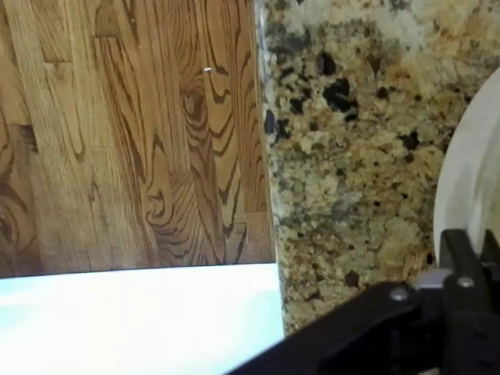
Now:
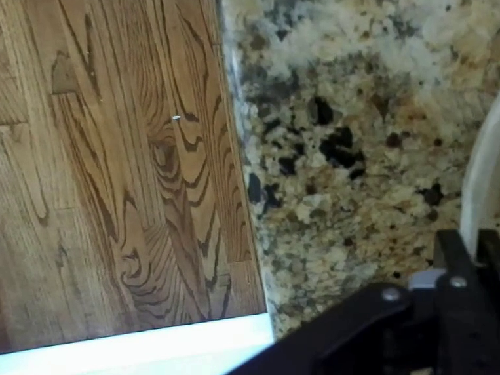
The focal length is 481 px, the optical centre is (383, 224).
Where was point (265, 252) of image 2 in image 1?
[274, 175]
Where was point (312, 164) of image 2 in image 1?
[316, 106]
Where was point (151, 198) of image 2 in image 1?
[178, 144]
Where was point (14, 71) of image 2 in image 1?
[61, 12]
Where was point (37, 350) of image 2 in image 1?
[66, 275]
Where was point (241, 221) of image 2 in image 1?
[260, 175]
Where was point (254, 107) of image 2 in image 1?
[274, 56]
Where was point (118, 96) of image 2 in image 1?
[155, 44]
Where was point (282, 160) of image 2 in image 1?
[292, 101]
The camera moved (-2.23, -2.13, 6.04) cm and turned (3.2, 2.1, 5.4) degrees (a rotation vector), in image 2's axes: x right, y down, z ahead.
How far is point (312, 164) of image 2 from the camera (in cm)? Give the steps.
Same point in image 1: (316, 106)
Lens distortion: small
Corrected for the turn = (316, 106) rotated by (-3.2, -2.1, -5.4) degrees = (289, 141)
Disparity in x = 289 - 312 = -23 px
Pixels from centre = 289 - 383 = -94 px
Depth = (focal length · move right - pixels from centre · move ahead) / disparity = (481 · (-2.23) - (-94) · 6.04) / (-23) = (-1072.63 - (-567.76)) / (-23) = -504.87 / (-23) = 22.0 cm
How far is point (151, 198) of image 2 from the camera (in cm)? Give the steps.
Same point in image 1: (178, 144)
Lens distortion: small
Corrected for the turn = (178, 144) rotated by (-3.2, -2.1, -5.4) degrees = (153, 191)
Disparity in y = 191 - 198 = -7 px, too small to triangulate
Estimated depth ≈ 110.7 cm
